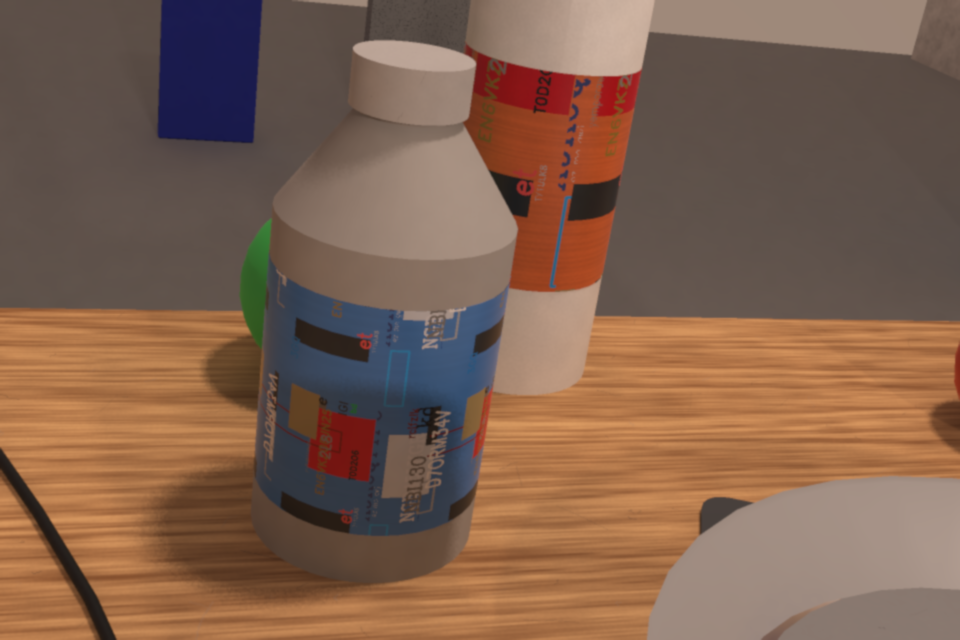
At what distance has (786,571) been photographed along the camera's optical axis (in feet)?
1.051

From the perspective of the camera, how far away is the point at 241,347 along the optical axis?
1.433 feet

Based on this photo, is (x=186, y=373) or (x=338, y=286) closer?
(x=338, y=286)

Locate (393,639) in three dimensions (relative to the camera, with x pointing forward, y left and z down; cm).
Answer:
(30.3, 2.1, 7.9)

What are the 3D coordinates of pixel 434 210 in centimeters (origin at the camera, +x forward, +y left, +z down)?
(28.9, 1.1, -2.6)

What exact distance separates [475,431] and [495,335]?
0.089ft

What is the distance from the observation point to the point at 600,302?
88.59 inches

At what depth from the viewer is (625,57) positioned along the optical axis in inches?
15.44

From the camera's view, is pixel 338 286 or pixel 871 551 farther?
pixel 871 551

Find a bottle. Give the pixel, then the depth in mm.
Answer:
(382, 328), 292 mm

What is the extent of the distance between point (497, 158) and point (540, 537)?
0.126 metres

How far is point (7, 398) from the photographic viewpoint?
0.383 m

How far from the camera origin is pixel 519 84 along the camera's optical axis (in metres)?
0.389

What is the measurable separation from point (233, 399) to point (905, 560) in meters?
0.212

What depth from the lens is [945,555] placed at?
1.127ft

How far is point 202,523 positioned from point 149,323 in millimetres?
128

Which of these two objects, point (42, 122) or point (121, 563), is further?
point (42, 122)

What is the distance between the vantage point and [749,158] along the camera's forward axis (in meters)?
3.326
